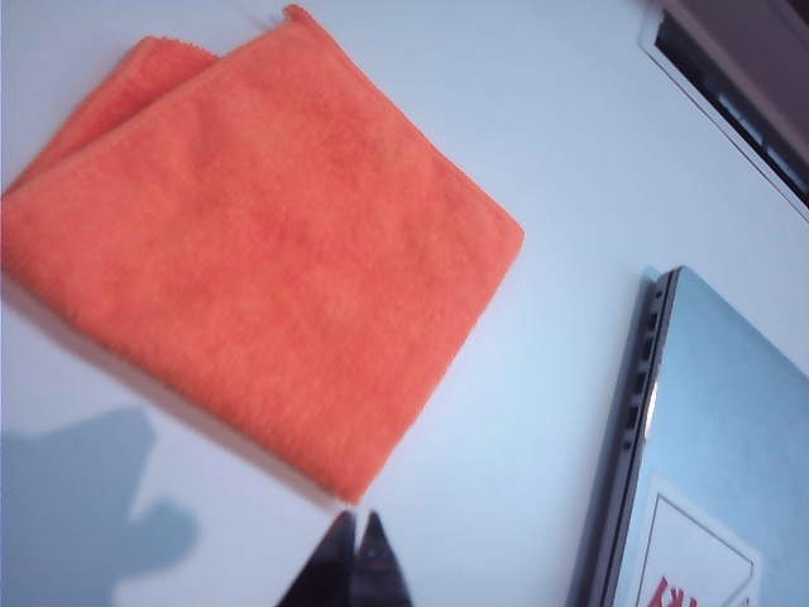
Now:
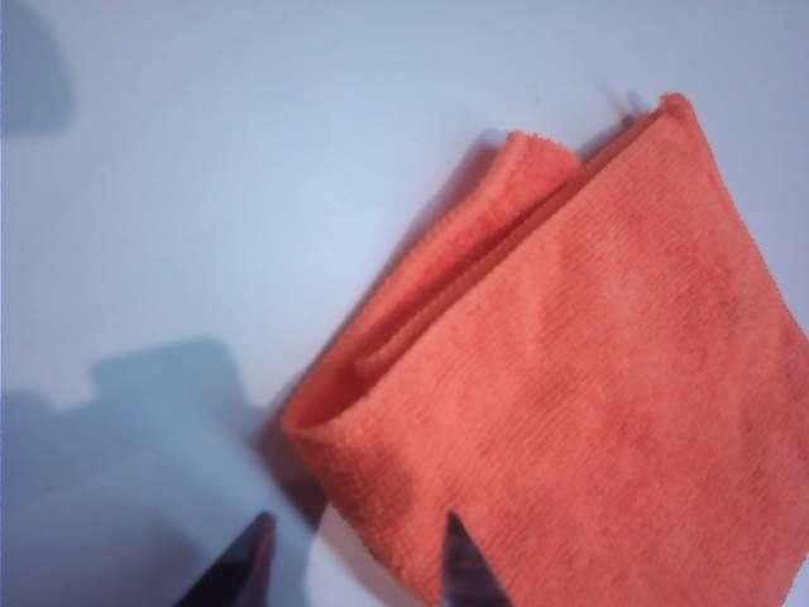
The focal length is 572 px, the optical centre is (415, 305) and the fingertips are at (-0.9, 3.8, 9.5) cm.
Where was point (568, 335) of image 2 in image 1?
[215, 166]
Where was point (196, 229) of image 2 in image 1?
out of view
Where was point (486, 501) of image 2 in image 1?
[154, 276]
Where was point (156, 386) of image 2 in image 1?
out of view
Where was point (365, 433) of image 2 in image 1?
[18, 217]
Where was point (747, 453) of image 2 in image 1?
[410, 247]
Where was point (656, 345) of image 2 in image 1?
[304, 173]
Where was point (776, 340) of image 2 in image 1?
[427, 170]
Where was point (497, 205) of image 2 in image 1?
[135, 83]
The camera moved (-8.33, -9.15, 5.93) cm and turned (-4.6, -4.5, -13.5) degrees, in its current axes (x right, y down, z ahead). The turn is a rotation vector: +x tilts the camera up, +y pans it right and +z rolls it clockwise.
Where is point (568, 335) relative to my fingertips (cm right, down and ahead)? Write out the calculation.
Match in image 1: (215, 166)
Lens distortion: small
Corrected for the turn = (215, 166) rotated by (4.6, 4.5, 13.5) degrees = (302, 82)
Shift in x = 302 - 568 = -266 px
Pixels from centre = 302 - 415 = -113 px
Depth = (focal length · move right - pixels from centre · move ahead) / shift = (572 · (-8.33) - (-113) · 5.93) / (-266) = (-4764.76 - (-670.09)) / (-266) = -4094.67 / (-266) = 15.4 cm
Right of the camera = (x - centre x) · depth / focal length = (568 - 415) · 15.4 / 572 = 4.1 cm
Down from the camera = (y - centre y) · depth / focal length = (335 - 305) · 15.4 / 572 = 0.8 cm
From the fingertips = (right, down, depth) - fingertips = (4.1, 0.8, 15.4) - (-0.9, 3.8, 9.5) = (5.0, -3.0, 5.9) cm
Between the fingers? no
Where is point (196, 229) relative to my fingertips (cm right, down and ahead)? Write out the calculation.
Match in image 1: out of view, so can't triangulate
Depth by eye ≈ 12.3 cm
Right of the camera = (x - centre x) · depth / focal length = (196 - 415) · 12.3 / 572 = -4.7 cm
Down from the camera = (y - centre y) · depth / focal length = (229 - 305) · 12.3 / 572 = -1.6 cm
From the fingertips = (right, down, depth) - fingertips = (-4.7, -1.6, 12.3) - (-0.9, 3.8, 9.5) = (-3.8, -5.4, 2.8) cm
Between the fingers? no
